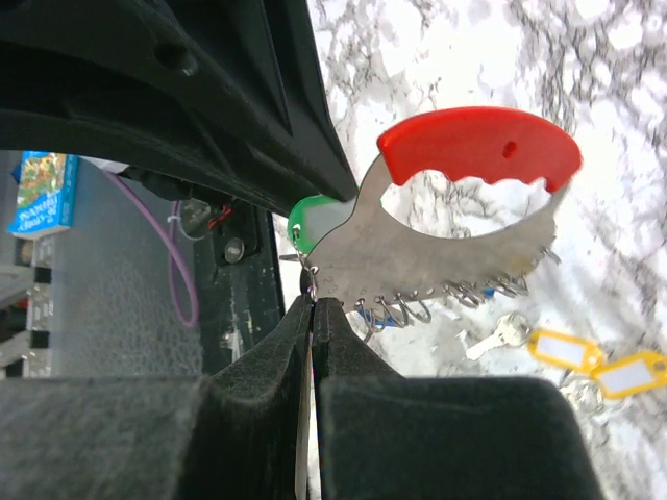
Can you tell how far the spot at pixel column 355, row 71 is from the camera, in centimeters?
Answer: 44.5
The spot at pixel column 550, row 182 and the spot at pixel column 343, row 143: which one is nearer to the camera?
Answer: spot at pixel column 550, row 182
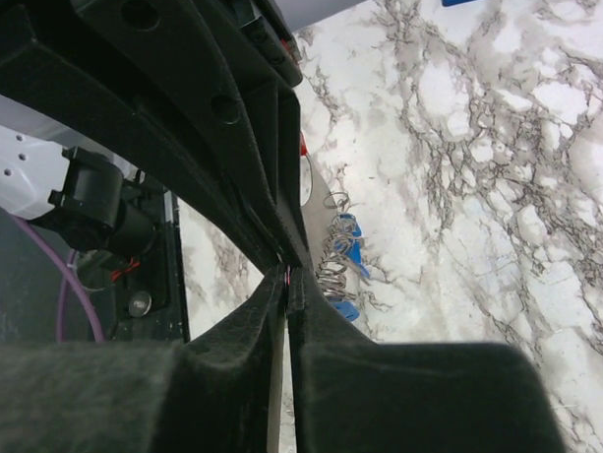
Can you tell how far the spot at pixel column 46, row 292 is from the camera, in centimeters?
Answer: 51.0
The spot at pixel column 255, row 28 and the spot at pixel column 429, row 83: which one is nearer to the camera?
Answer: spot at pixel column 255, row 28
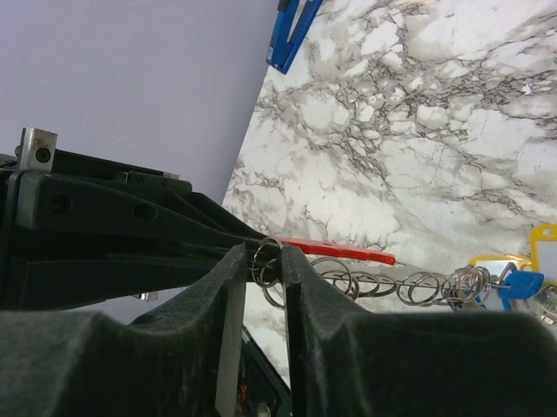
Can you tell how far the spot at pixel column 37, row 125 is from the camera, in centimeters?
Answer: 53.5
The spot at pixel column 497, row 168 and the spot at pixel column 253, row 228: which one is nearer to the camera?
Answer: spot at pixel column 497, row 168
